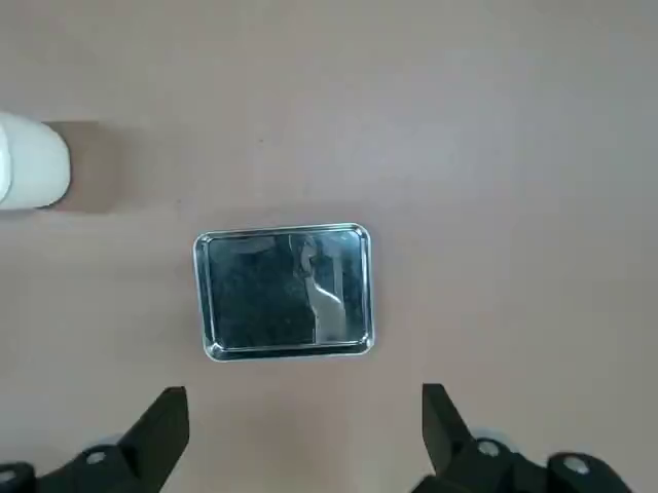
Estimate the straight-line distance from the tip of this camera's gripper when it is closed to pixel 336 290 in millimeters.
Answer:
459

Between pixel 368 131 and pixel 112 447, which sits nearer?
pixel 112 447

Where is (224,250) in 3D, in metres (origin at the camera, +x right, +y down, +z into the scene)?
(-0.161, 0.003, 0.607)

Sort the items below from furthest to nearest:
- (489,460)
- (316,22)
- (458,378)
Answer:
(458,378) > (316,22) > (489,460)

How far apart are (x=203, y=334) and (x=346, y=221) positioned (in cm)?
28.8

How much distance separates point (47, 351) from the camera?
639 mm

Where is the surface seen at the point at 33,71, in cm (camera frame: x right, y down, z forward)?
(-43.7, -26.1, 58.2)

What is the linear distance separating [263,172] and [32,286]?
0.412 meters

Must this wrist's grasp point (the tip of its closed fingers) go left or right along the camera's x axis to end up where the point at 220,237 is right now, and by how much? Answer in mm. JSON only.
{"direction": "left", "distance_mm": 158}

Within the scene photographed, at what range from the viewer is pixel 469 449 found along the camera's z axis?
9.9cm

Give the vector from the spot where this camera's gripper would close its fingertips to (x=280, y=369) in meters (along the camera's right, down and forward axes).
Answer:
(-0.072, 0.140, 0.482)

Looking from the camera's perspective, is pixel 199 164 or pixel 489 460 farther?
pixel 199 164

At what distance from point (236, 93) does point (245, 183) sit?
130 mm

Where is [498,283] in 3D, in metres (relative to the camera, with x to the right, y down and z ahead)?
(0.259, 0.055, 0.613)

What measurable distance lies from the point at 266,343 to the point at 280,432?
157 mm

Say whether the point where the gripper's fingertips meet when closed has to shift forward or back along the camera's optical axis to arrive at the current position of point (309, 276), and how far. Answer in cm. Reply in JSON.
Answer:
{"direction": "forward", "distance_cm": 45.6}

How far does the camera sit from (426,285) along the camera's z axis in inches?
24.23

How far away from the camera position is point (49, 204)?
608 millimetres

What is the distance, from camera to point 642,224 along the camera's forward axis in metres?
0.597

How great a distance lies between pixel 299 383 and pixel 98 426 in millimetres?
345

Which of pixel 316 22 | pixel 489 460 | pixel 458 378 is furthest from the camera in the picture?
pixel 458 378

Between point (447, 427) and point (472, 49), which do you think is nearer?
point (447, 427)

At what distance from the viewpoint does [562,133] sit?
582 mm

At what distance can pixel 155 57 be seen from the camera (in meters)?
0.577

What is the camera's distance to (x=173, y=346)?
63.5 cm

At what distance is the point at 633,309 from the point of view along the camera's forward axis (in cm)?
61.4

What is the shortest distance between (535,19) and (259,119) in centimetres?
42.0
